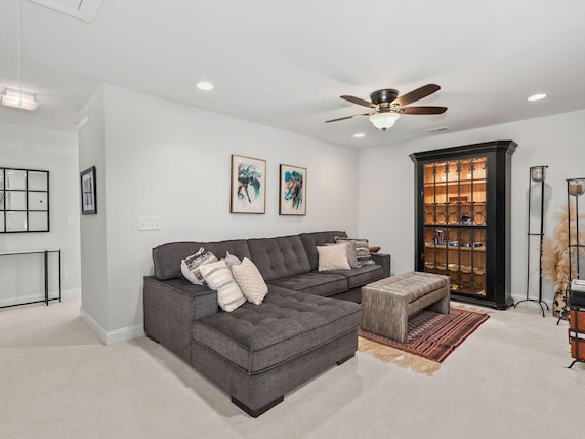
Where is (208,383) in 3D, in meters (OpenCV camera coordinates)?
(-0.62, 1.20, 2.32)

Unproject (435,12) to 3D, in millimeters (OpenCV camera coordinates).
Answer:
(892, -1286, 1984)

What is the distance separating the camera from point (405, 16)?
6.62 feet

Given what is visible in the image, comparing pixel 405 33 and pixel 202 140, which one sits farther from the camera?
pixel 202 140

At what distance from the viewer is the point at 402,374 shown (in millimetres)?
2463

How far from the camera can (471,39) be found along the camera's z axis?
7.46ft

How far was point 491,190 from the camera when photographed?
4.22 meters

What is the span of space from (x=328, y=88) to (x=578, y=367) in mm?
3210

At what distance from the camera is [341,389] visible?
2.25 m

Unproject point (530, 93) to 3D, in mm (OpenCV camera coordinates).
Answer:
(2461, -1300, 3311)

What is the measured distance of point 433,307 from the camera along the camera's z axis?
4.02 meters

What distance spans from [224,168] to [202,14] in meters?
2.08

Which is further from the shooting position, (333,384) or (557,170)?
(557,170)

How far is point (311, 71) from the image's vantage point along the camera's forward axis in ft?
9.07

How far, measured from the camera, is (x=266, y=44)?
235cm

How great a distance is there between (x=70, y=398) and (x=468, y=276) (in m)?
4.66

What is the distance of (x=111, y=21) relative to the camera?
205cm

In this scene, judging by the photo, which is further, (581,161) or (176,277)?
(581,161)

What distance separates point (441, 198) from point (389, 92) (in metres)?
2.29

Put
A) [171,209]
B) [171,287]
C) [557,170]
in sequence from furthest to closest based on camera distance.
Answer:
1. [557,170]
2. [171,209]
3. [171,287]

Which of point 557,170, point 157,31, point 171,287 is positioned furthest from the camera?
point 557,170

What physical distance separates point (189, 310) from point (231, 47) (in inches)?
80.1

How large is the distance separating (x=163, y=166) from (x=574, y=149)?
16.2 ft
